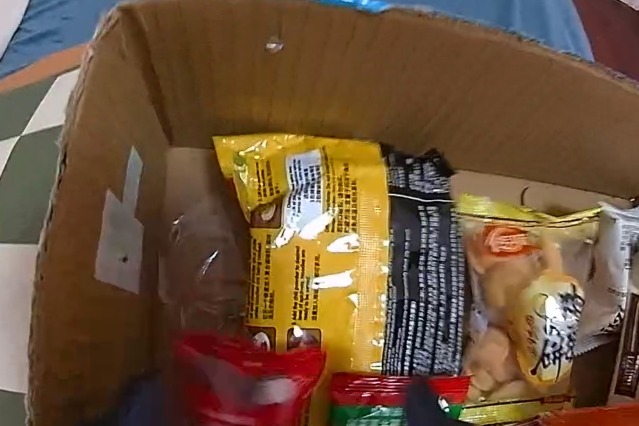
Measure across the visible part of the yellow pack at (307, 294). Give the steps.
Physical span ≈ 5.5 cm
Edge pixels: (247, 306), (387, 280)
Span in pixels = √((387 - 247)² + (306 - 280)²) = 142 px
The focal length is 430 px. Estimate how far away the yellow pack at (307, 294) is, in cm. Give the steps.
Distance from the camera = focal length · physical span / span in pixels = 430 · 5.5 / 142 = 16.7 cm
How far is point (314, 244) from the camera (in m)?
0.160
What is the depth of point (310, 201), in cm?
16.1
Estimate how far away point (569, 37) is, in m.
0.606
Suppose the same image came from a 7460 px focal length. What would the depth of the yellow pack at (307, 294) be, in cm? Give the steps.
Distance from the camera = focal length · physical span / span in pixels = 7460 · 5.5 / 142 = 288.9 cm
